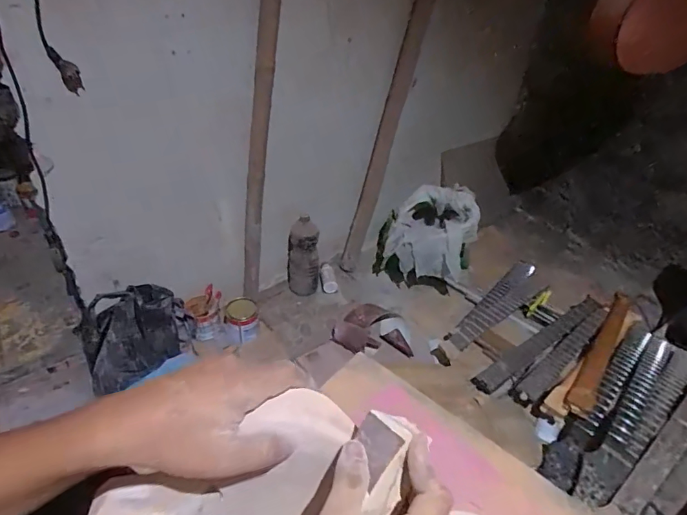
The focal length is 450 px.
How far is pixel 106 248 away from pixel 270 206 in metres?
0.533

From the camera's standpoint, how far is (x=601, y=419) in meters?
1.188

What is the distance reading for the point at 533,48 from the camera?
160.6 cm

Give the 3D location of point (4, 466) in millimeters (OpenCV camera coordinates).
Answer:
(-223, 137, 277)

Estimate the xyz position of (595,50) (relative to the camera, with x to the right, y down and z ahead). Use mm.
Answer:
(827, -684, 1562)

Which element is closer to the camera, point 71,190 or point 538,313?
point 71,190

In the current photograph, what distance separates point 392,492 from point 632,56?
1.388 metres

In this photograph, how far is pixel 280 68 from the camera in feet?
4.093

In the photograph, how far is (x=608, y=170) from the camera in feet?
5.887

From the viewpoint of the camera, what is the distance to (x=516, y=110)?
178.2 centimetres

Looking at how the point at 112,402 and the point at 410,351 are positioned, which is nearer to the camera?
the point at 112,402

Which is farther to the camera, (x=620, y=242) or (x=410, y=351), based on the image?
(x=620, y=242)

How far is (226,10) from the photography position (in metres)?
1.080

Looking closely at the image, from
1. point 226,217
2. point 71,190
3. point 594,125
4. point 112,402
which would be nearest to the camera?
point 112,402

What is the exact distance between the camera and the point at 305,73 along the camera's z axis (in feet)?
4.253

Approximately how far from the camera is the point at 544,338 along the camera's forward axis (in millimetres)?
1391

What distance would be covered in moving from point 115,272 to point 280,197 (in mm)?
575

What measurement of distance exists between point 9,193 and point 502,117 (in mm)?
2069

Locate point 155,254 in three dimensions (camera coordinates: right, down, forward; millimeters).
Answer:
(-564, -9, 1299)

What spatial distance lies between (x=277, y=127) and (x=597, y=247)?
4.439ft

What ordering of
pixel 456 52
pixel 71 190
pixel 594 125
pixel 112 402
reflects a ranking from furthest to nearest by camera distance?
pixel 594 125 → pixel 456 52 → pixel 71 190 → pixel 112 402

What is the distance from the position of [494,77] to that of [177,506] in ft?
5.549

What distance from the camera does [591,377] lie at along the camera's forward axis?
1.281m
